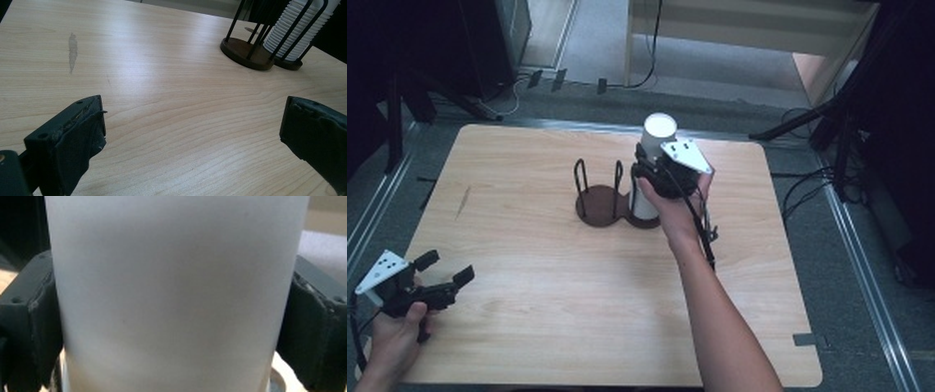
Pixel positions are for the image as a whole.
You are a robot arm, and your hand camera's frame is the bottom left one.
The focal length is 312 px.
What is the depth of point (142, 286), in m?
0.057
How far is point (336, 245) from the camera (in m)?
1.945
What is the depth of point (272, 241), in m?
0.056
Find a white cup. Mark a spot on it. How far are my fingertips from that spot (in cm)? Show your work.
Where the fingertips would meet: pixel (163, 269), depth ≈ 11.2 cm
White cup: pixel (173, 238), depth ≈ 5.2 cm
Ahead = object depth - fingertip depth = 5.2 - 11.2 = -6.0 cm
Right of the fingertips ≈ -0.3 cm
Down from the fingertips ≈ -0.9 cm
Straight-line distance = √(ahead² + right² + down²) = √((-6.0)² + (-0.3)² + (-0.9)²) = 6.1 cm
